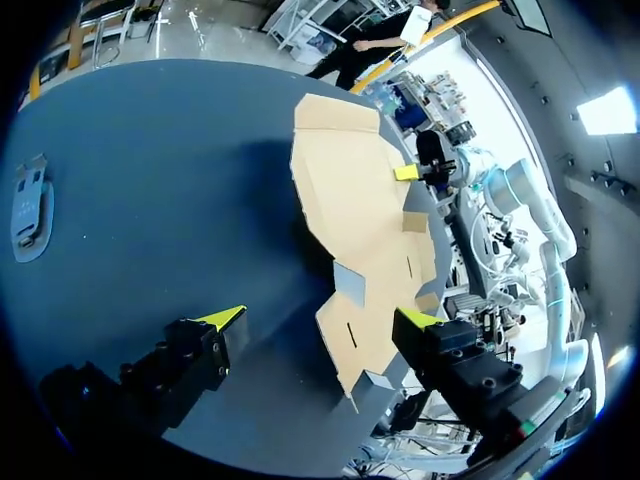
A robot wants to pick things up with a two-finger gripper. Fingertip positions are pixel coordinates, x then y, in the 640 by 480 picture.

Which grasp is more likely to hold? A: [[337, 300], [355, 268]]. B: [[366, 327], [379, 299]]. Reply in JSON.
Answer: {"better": "A", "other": "misses"}

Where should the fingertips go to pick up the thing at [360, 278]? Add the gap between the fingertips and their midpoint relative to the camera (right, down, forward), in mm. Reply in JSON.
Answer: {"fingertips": [[334, 303], [359, 269]], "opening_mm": 54, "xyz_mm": [30, 59, 237]}

